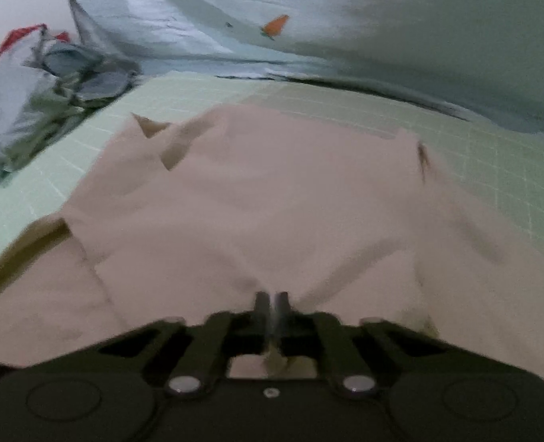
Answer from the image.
Measured from the camera, the mat at [507, 172] sits behind the surface at [342, 282] by 82 millimeters.
The distance from the mat at [507, 172] to the surface at [140, 208] is 357 millimeters.
From the lens, the surface at [299, 43] is about 412 millimeters away.
Looking through the camera, the surface at [404, 29] is about 306 millimeters away.
The scene depth at the surface at [140, 208] is 235 millimeters.
The distance between the lens and the surface at [263, 316] is 96 millimeters.
